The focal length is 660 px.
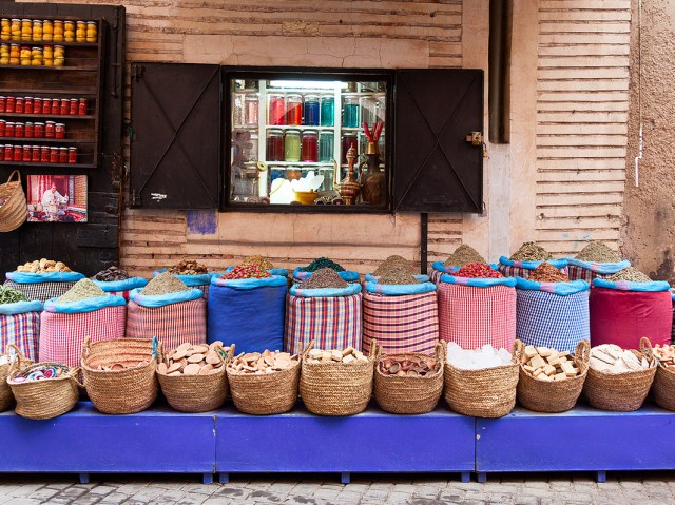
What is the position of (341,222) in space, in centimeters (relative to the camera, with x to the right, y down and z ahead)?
(3, -28, 625)

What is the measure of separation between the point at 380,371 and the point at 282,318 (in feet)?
3.08

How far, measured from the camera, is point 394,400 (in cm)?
369

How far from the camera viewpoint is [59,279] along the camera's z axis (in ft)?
16.5

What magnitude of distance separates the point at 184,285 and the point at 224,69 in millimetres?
2550

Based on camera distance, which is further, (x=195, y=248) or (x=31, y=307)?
(x=195, y=248)

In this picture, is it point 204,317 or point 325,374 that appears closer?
point 325,374

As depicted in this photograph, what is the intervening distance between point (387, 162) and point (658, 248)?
9.21ft

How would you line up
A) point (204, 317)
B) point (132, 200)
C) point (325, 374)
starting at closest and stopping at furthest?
point (325, 374), point (204, 317), point (132, 200)

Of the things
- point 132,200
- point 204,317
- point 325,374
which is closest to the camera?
point 325,374

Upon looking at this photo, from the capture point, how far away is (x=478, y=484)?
12.1ft

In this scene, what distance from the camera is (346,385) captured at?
11.9 feet

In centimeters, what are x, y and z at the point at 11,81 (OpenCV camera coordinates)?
(-298, -156, 602)

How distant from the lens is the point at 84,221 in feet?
20.0

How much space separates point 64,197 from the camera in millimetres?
6086

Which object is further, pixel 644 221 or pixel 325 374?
pixel 644 221

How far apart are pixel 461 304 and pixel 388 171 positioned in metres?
2.27

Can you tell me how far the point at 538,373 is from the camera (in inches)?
149

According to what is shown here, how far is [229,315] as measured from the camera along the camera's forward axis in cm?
434

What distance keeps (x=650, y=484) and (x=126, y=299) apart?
3487 millimetres

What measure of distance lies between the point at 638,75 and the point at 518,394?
404cm

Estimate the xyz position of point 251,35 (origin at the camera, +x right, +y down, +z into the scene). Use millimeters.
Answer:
(-801, -2024, 6145)

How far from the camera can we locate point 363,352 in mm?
4410
